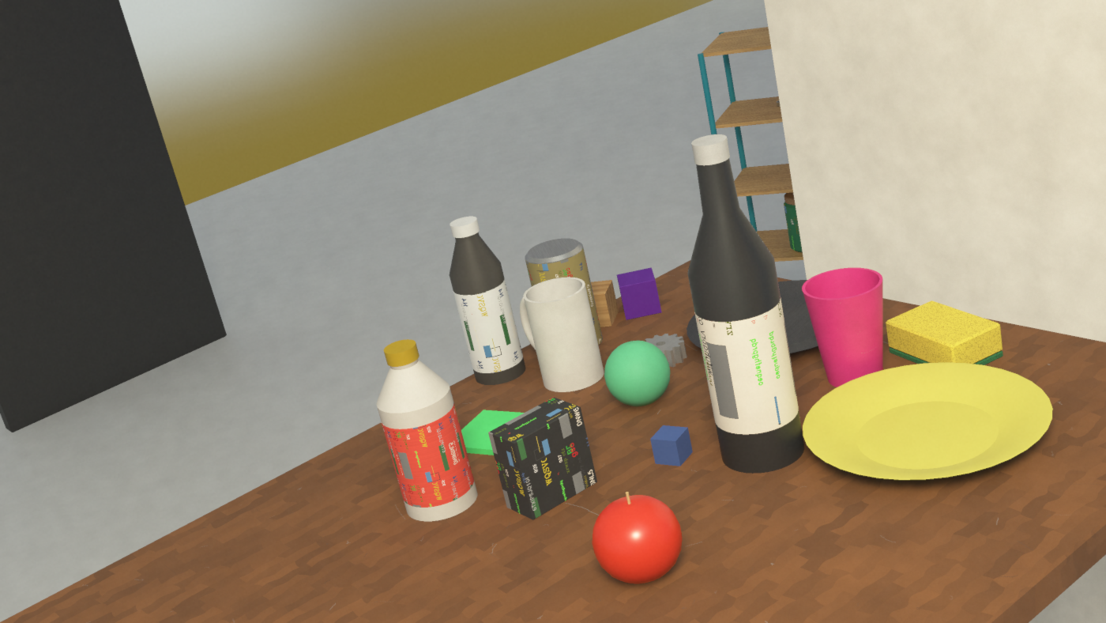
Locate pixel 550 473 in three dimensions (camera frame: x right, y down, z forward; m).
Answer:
(-0.002, 0.146, 1.272)

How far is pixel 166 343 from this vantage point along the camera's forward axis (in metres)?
4.152

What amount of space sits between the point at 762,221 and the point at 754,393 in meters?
3.037

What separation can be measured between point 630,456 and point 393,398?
0.236m

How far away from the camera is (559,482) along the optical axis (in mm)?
1280

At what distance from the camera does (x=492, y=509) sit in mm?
1303

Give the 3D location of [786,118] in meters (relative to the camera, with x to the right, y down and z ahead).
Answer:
(0.308, -0.254, 1.862)

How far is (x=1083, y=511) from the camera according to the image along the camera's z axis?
1.105 meters

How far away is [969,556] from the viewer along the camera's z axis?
1.082 meters

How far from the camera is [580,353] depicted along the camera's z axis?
1490mm

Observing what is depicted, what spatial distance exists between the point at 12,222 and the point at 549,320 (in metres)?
2.768

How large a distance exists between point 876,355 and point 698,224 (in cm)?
297.0

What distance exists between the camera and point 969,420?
4.146 feet

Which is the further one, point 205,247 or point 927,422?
point 205,247

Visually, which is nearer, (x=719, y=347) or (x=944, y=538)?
(x=944, y=538)

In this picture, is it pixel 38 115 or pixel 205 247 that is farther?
pixel 205 247

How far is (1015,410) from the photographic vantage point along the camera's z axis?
124.8 centimetres
